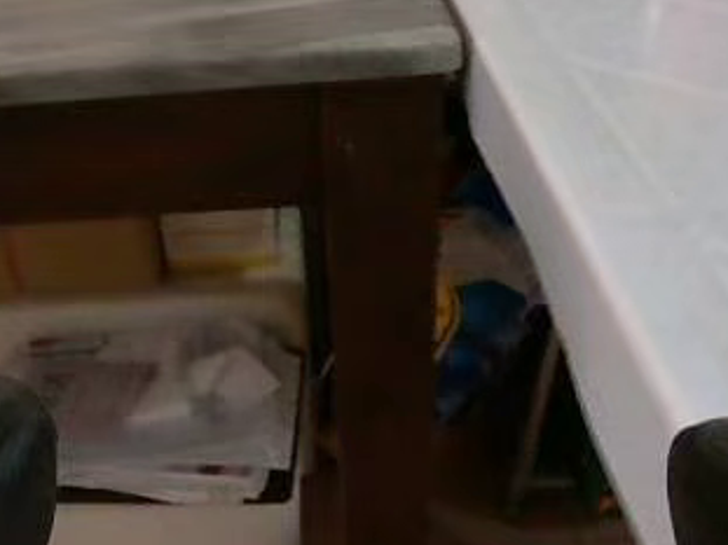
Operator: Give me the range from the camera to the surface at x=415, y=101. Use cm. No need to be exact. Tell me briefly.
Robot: About 47 centimetres.
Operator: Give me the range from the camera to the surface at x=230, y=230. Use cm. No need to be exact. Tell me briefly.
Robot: About 110 centimetres.
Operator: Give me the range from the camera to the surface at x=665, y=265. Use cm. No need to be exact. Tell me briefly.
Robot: About 27 centimetres.
